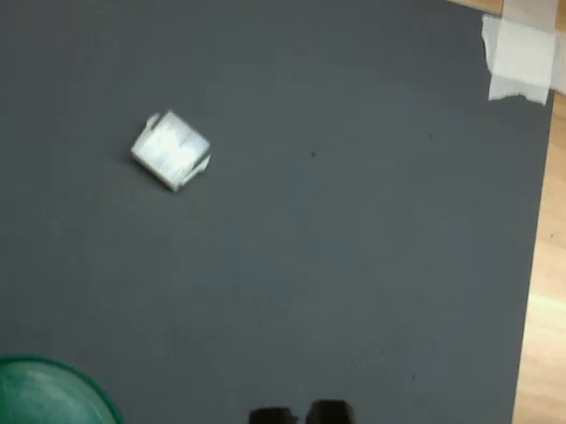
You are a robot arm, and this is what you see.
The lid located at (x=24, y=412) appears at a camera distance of 10.0 in.
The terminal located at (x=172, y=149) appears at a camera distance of 10.8 in.
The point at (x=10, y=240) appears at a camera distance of 10.5 in.
